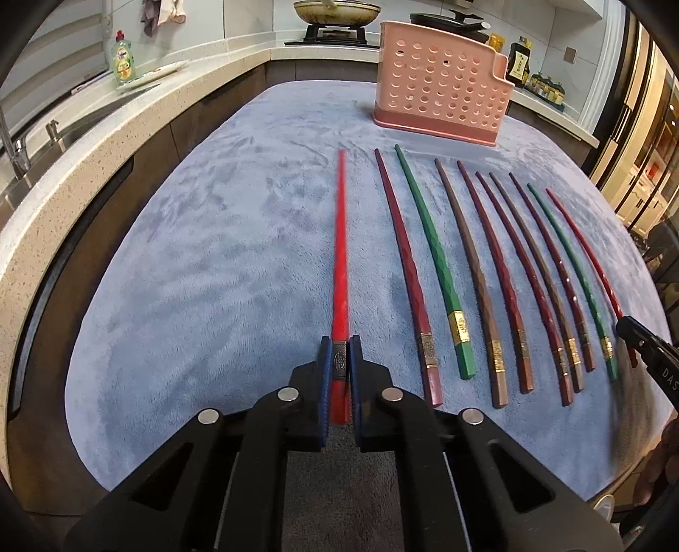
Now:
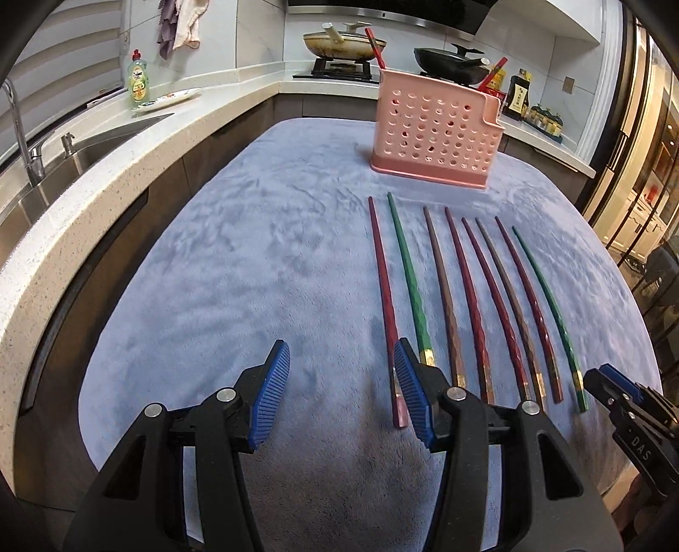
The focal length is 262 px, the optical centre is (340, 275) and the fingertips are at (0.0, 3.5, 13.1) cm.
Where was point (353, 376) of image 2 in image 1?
[373, 345]
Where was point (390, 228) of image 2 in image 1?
[401, 180]
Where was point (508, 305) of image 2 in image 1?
[534, 263]
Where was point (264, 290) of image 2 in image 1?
[262, 249]
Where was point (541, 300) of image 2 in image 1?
[565, 260]
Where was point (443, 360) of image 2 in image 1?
[474, 322]
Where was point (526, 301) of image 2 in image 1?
[551, 261]
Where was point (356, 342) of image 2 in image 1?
[374, 304]
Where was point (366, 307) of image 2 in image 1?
[383, 263]
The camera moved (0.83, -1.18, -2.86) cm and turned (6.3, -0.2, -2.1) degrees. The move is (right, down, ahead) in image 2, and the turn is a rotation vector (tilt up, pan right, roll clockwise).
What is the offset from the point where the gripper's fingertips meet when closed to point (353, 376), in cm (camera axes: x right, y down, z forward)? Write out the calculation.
In image 1: (373, 345)
Lens distortion: small
Corrected for the turn = (373, 345) rotated by (-6.3, 0.2, 2.1) degrees = (372, 378)
Disparity in x = 372 - 353 = 19 px
Pixels from centre = 372 - 340 = 32 px
Depth = (focal length * move right - pixels from centre * move ahead) / disparity = (262 * 0.83 - 32 * (-2.86)) / 19 = (217.46 - (-91.52)) / 19 = 308.98 / 19 = 16.3 cm
Right of the camera ≈ 0.8 cm
Down from the camera ≈ 6.6 cm
From the fingertips = (right, down, depth) - fingertips = (0.8, 6.6, 16.3) - (0.0, 3.5, 13.1) = (0.8, 3.1, 3.2) cm
Would the fingertips close on that exact spot? no
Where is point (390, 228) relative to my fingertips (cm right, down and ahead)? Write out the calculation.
In image 1: (401, 180)
Lens distortion: too large to triangulate
Depth by eye ≈ 25.5 cm
Right of the camera ≈ 5.0 cm
Down from the camera ≈ -4.7 cm
From the fingertips = (right, down, depth) - fingertips = (5.0, -4.7, 25.5) - (0.0, 3.5, 13.1) = (5.0, -8.2, 12.4) cm
Would the fingertips close on that exact spot? no
